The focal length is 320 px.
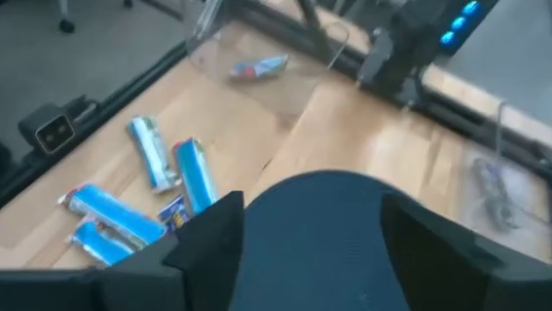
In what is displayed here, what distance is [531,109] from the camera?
2.254m

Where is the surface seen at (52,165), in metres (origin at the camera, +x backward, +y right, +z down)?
(-0.410, -0.290, 0.013)

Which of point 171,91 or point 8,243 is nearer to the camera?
point 8,243

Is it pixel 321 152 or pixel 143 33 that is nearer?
pixel 321 152

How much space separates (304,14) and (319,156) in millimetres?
287

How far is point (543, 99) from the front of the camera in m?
2.378

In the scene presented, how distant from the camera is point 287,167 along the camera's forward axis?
48.8cm

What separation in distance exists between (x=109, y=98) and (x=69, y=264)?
250 millimetres

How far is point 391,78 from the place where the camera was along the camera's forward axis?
0.608 meters

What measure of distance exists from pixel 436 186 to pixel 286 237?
0.290m

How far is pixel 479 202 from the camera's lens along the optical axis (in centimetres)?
50.7

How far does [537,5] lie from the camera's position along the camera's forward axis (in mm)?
3550

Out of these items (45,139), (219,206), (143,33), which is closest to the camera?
(219,206)

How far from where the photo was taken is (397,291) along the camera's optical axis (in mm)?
411

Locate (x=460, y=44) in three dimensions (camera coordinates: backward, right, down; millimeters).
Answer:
(-2385, 1422, -857)

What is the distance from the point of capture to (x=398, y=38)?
1.819 ft

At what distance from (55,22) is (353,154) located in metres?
1.867

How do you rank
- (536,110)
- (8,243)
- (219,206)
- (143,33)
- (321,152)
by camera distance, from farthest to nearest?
1. (536,110)
2. (143,33)
3. (321,152)
4. (8,243)
5. (219,206)

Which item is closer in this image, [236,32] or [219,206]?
[219,206]

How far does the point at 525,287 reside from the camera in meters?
0.049

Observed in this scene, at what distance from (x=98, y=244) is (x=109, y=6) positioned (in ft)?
6.402

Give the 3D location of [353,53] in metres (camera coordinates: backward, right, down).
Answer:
(-0.669, 0.167, -0.218)

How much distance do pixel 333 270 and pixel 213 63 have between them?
1.345 ft
